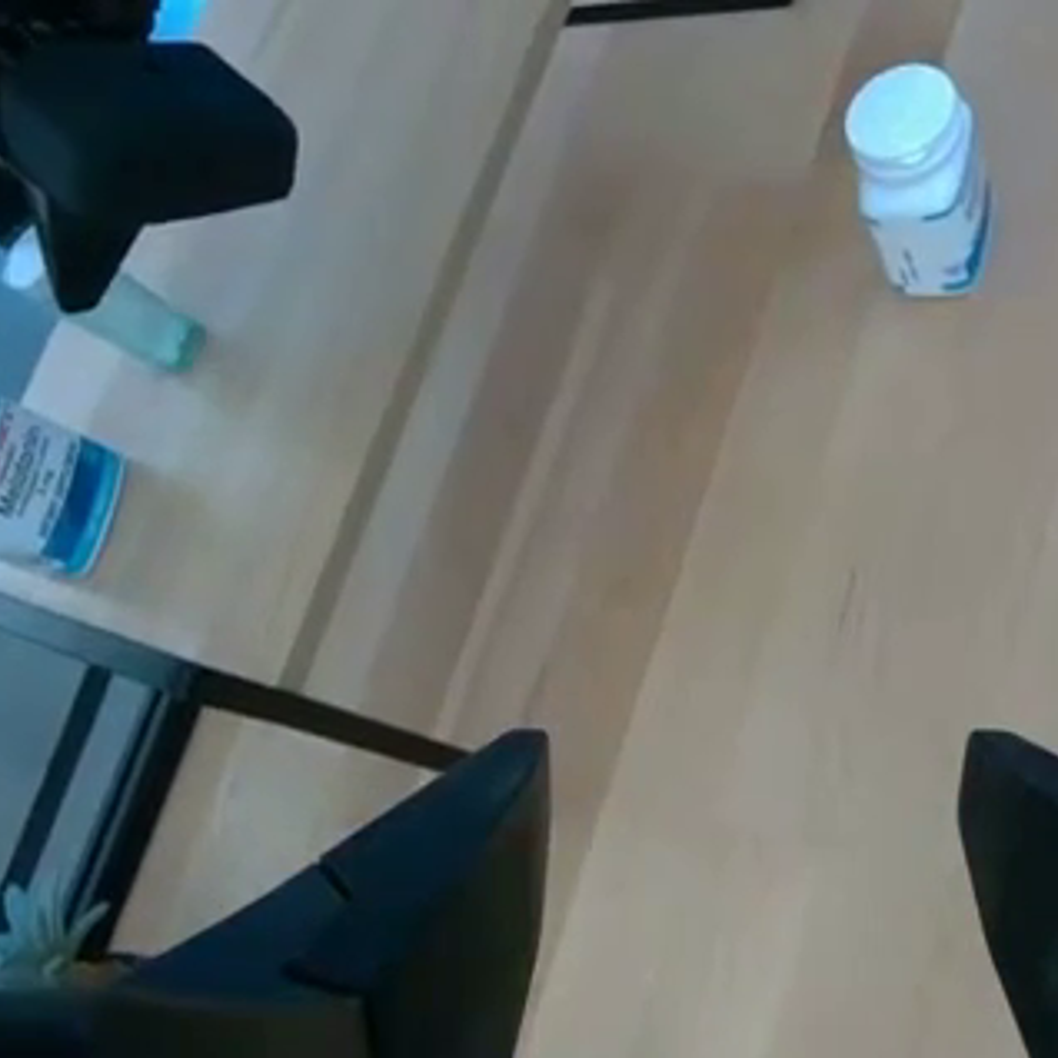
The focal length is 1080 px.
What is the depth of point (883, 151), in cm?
37.4
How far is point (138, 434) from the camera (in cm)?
40.1
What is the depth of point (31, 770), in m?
1.916
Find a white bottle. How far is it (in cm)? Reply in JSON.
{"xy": [906, 118], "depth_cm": 37.3}
